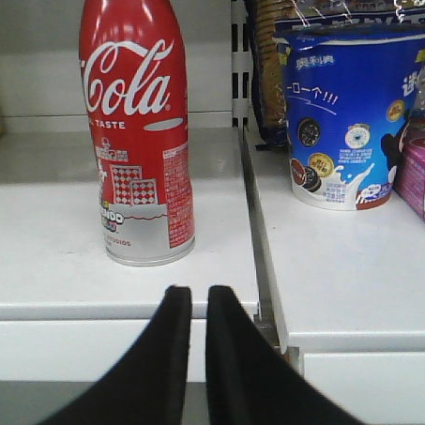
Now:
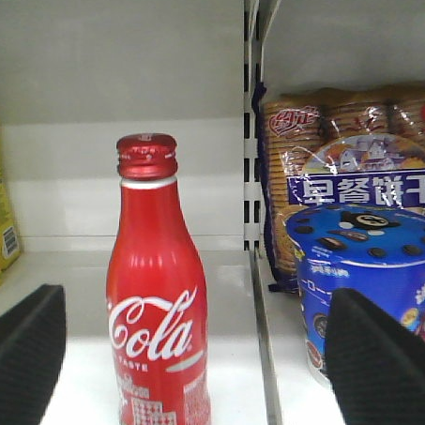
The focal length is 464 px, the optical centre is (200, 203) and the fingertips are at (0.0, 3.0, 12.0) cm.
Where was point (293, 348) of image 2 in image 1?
[278, 182]
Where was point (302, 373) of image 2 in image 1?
[286, 197]
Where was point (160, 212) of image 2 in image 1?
out of view
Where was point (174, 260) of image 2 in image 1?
[149, 4]
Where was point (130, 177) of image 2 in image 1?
out of view
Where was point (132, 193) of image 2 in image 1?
out of view
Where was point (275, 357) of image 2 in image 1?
[259, 188]
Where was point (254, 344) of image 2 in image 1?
[239, 181]
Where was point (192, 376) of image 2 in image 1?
[172, 143]
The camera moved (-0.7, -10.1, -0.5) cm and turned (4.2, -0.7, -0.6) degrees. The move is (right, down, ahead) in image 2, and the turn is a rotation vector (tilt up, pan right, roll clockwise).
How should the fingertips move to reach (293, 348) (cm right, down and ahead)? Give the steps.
In image 1: (278, 182)
Lens distortion: small
Corrected for the turn = (278, 182) rotated by (-4.2, 0.7, 0.6) degrees = (284, 217)
Shift in y = 217 - 348 = -131 px
Pixels from centre = 217 - 203 = 14 px
Depth = (focal length * move down - pixels from centre * move ahead) / shift = (464 * (-10.1) - 14 * (-0.5)) / (-131) = (-4686.4 - (-7)) / (-131) = -4679.4 / (-131) = 35.7 cm
Right of the camera = (x - centre x) * depth / focal length = (293 - 200) * 35.7 / 464 = 7.2 cm
Down from the camera = (y - centre y) * depth / focal length = (348 - 203) * 35.7 / 464 = 11.2 cm
Offset = (right, down, depth) - fingertips = (7.2, 11.2, 35.7) - (0.0, 3.0, 12.0) = (7.2, 8.2, 23.7) cm
Between the fingers? no
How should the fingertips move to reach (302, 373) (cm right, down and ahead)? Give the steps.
In image 1: (286, 197)
Lens distortion: small
Corrected for the turn = (286, 197) rotated by (-4.2, 0.7, 0.6) degrees = (292, 232)
Shift in y = 232 - 373 = -141 px
Pixels from centre = 232 - 203 = 29 px
Depth = (focal length * move down - pixels from centre * move ahead) / shift = (464 * (-10.1) - 29 * (-0.5)) / (-141) = (-4686.4 - (-14.5)) / (-141) = -4671.9 / (-141) = 33.1 cm
Right of the camera = (x - centre x) * depth / focal length = (302 - 200) * 33.1 / 464 = 7.3 cm
Down from the camera = (y - centre y) * depth / focal length = (373 - 203) * 33.1 / 464 = 12.1 cm
Offset = (right, down, depth) - fingertips = (7.3, 12.1, 33.1) - (0.0, 3.0, 12.0) = (7.3, 9.1, 21.1) cm
Between the fingers? no
